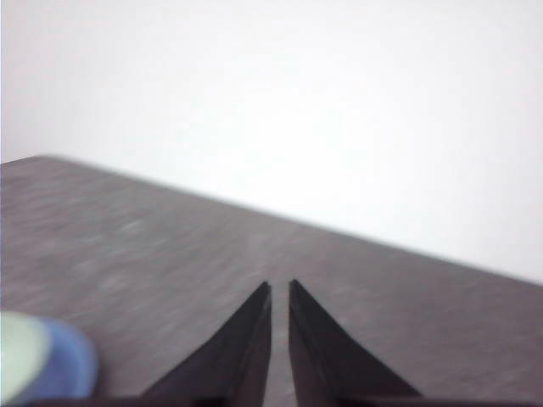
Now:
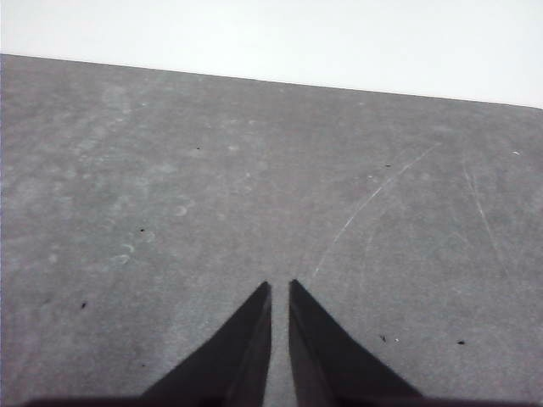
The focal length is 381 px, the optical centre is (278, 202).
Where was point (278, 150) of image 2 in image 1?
[387, 332]
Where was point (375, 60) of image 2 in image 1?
[495, 244]
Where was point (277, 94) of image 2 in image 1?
[392, 260]
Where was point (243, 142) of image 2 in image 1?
[356, 315]
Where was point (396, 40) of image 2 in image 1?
[519, 230]
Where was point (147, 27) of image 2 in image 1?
[292, 188]
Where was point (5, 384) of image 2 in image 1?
out of view
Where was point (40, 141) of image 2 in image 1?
[200, 287]
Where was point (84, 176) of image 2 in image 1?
hidden
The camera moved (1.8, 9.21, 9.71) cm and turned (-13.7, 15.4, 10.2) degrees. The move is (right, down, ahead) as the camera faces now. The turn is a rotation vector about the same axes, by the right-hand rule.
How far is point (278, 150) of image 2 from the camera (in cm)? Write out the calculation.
Match in image 1: (387, 332)
Lens distortion: small
With the camera's turn undone = (387, 332) rotated by (13.7, -15.4, -10.2) degrees = (291, 222)
Shift in y = 222 - 150 = 72 px
Pixels from centre = 222 - 202 = 20 px
Depth = (focal length * move down - pixels from centre * move ahead) / shift = (381 * 9.21 - 20 * 9.71) / 72 = (3509.01 - 194.2) / 72 = 3314.81 / 72 = 46.0 cm
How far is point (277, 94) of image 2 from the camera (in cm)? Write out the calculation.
Match in image 1: (392, 260)
Lens distortion: small
With the camera's turn undone = (392, 260) rotated by (13.7, -15.4, -10.2) degrees = (286, 157)
Shift in y = 157 - 94 = 63 px
Pixels from centre = 157 - 202 = -45 px
Depth = (focal length * move down - pixels from centre * move ahead) / shift = (381 * 9.21 - (-45) * 9.71) / 63 = (3509.01 - (-436.95)) / 63 = 3945.96 / 63 = 62.6 cm
